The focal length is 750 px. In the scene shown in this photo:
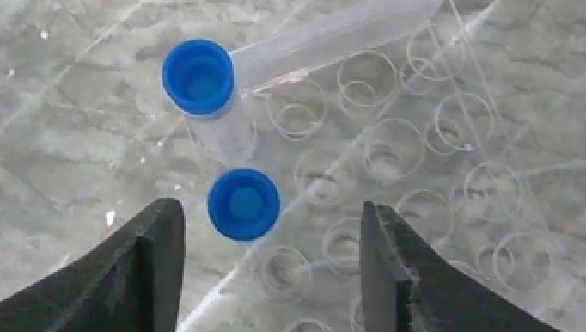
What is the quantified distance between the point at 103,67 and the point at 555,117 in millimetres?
135

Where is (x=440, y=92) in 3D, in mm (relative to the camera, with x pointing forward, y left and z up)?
(221, -44, 22)

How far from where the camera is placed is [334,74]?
0.221m

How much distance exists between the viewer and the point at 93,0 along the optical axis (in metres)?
0.223

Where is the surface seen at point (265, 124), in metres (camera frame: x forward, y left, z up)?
(0.220, 0.008, 0.012)

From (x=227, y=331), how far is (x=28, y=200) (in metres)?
0.069

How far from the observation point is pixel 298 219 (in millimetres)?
217

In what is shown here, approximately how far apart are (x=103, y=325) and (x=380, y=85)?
13.5 centimetres

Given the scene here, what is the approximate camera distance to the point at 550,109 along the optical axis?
0.723 ft

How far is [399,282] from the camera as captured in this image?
0.334ft

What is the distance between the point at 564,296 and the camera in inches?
8.47

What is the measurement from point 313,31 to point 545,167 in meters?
0.079

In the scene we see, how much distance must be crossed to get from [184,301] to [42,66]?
8.1 cm

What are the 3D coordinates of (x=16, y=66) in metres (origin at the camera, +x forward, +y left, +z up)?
(0.221, 0.082, 0.030)

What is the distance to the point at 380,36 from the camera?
0.222 metres

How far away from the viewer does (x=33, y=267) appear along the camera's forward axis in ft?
0.707

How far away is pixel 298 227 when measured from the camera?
0.711 feet

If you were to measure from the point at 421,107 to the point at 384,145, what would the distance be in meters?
0.016
